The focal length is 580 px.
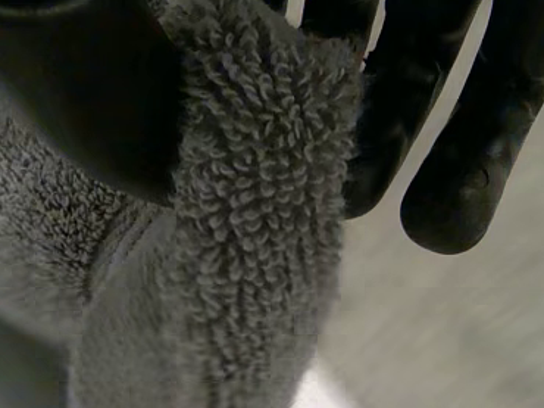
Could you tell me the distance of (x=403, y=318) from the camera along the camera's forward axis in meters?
0.630

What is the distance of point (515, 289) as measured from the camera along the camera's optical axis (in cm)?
58.7

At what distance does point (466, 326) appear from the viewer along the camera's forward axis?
604mm

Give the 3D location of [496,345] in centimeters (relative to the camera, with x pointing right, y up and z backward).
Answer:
(23.2, -14.6, -59.0)

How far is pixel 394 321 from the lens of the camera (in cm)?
63.3

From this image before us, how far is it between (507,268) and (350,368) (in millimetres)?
203

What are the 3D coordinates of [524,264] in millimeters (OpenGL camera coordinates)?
(256, -62, -586)

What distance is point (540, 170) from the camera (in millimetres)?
587

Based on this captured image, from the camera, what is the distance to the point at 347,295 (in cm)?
65.7

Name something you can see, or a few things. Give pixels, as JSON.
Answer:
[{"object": "towel", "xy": [227, 279]}]

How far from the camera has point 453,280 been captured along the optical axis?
61.3 cm

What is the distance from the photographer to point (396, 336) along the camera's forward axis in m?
0.632

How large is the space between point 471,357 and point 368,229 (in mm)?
176
